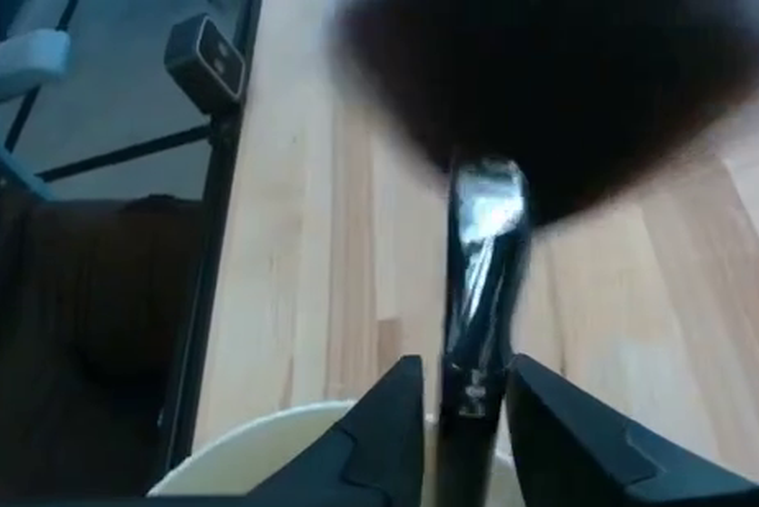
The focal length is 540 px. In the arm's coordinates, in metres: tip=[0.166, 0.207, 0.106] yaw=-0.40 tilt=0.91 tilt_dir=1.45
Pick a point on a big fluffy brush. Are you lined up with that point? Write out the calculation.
Big fluffy brush: pixel (479, 312)
Where the gripper would land if lowered straight down: (474, 382)
Gap right in the picture ≈ 0.005 m
Gap up in the picture ≈ 0.006 m
Picture right, in the arm's axes = (cos(yaw), sin(yaw)) = (cos(-0.40), sin(-0.40)) = (0.921, -0.389)
Picture up, in the arm's axes = (-sin(yaw), cos(yaw)) = (0.389, 0.921)
Move = gap right × picture right + gap up × picture up = 0.005 × (0.921, -0.389) + 0.006 × (0.389, 0.921) = (0.007, 0.004) m
Goal = tip + move = (0.166, 0.207) + (0.007, 0.004) = (0.173, 0.211) m
Length of the move = √(0.007² + 0.004²) = 0.008 m
Lined up (within 0.02 m)? 0.008 < 0.02, so yes
